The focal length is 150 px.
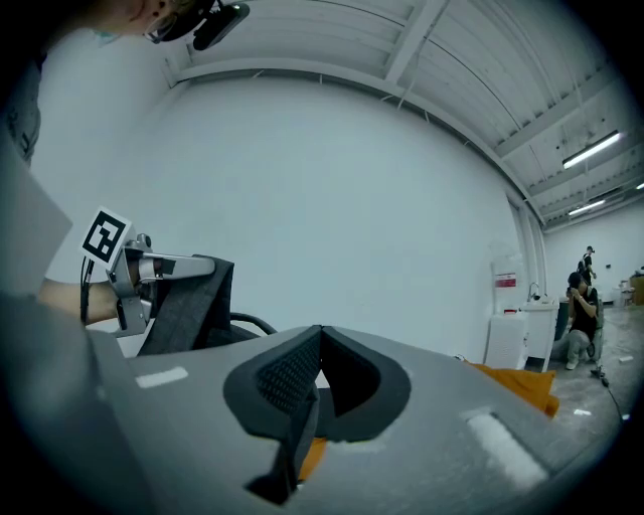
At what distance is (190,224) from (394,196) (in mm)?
1009

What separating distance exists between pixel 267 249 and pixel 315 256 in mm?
194

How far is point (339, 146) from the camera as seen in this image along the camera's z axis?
2.473 ft

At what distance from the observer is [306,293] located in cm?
57.3

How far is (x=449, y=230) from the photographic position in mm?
784

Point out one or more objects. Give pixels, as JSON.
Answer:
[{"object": "backpack", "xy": [186, 302]}]

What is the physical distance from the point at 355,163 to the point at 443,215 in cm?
63.4

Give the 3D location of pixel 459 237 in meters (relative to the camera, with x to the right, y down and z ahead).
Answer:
(0.890, -0.113, 0.795)

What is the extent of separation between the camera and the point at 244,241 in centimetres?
57.1

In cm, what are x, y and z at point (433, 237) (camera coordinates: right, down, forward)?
(61.9, -9.7, 74.4)

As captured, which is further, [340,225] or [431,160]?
[431,160]

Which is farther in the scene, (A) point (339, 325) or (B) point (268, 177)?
(B) point (268, 177)

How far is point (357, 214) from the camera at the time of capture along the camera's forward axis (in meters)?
0.681

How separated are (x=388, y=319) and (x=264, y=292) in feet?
1.756

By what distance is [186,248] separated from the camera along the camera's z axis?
521 mm

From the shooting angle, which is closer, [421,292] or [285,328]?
[285,328]

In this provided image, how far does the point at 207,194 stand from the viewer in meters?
0.580

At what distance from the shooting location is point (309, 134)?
2.423ft
